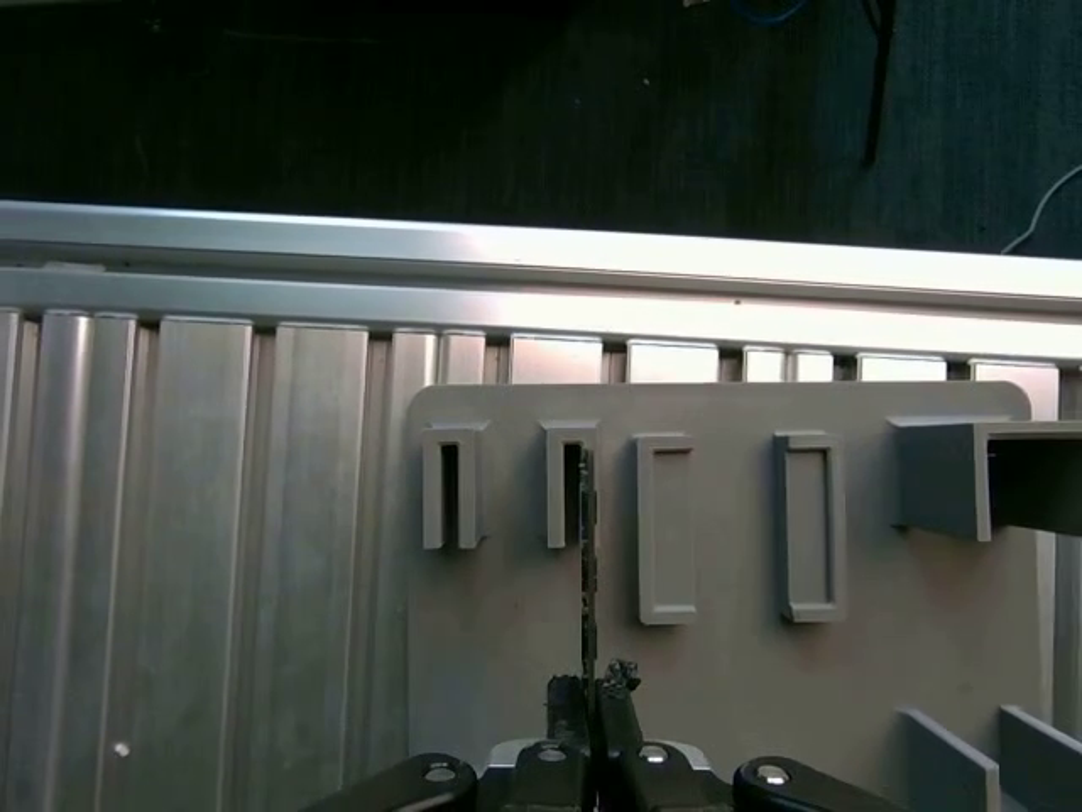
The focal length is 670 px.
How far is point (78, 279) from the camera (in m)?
0.222
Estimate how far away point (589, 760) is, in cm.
11.4
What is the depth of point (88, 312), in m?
0.223
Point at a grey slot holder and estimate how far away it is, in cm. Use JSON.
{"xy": [808, 508], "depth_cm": 20.9}
